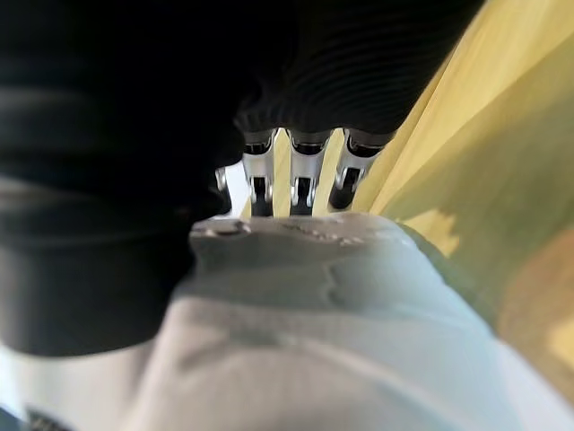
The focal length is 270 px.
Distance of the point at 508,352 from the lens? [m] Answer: 0.052
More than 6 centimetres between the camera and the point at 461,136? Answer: Yes.
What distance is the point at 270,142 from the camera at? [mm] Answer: 124
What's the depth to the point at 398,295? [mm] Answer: 58
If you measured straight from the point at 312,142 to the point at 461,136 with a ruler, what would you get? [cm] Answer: 5.4
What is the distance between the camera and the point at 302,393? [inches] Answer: 1.6
